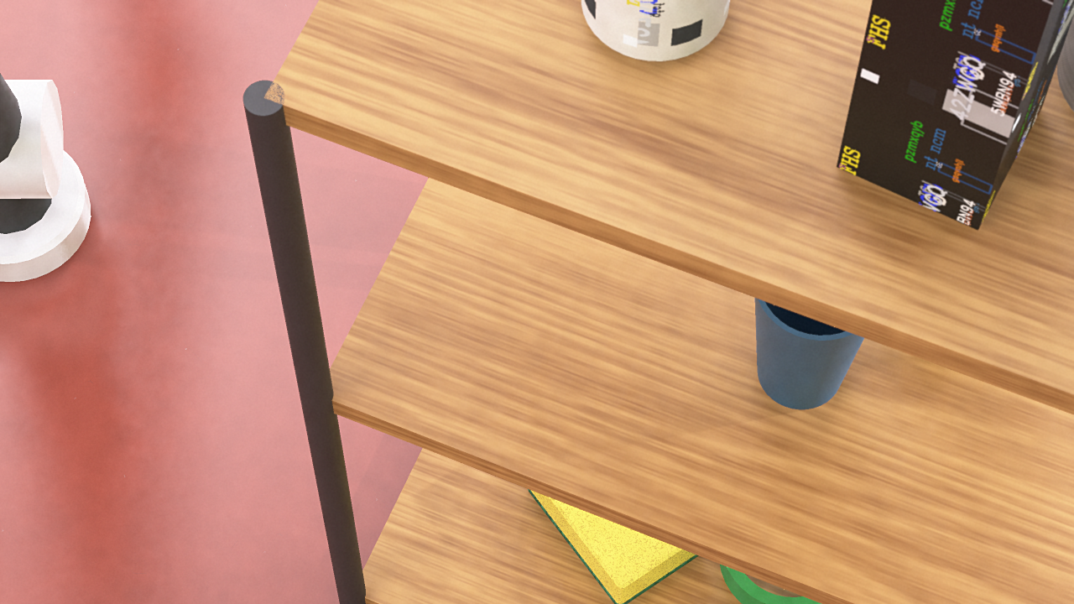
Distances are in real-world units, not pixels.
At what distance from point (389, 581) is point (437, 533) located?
4.7cm

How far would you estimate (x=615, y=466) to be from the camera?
1.351 metres

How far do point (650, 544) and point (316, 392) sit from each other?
0.354 meters

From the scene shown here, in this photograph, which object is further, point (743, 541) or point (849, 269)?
point (743, 541)

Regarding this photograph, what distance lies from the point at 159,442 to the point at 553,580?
0.981ft

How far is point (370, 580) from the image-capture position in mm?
1648

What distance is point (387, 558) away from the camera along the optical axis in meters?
1.655

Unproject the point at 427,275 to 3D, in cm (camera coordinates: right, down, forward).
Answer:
(-6.3, -1.5, 140.7)

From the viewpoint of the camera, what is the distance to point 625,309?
139.7cm

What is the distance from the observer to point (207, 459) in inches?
67.26

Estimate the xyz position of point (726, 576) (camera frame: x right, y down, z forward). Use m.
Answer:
(0.128, 0.185, 1.639)

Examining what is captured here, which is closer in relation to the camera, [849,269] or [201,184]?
[849,269]

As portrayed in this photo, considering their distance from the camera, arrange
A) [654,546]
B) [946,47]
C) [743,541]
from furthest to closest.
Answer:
1. [654,546]
2. [743,541]
3. [946,47]

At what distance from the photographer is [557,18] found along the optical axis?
1.120m

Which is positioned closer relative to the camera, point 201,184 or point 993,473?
point 993,473

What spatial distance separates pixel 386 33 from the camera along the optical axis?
1.116 m

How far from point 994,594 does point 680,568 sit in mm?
368

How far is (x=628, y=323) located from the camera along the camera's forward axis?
1393 millimetres

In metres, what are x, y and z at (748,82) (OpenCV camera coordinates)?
(0.096, -0.100, 1.104)

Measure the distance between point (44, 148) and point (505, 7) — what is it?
0.640 m

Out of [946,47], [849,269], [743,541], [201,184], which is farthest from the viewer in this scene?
[201,184]

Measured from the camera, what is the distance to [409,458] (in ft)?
5.608

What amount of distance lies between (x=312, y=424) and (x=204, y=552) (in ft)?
1.063
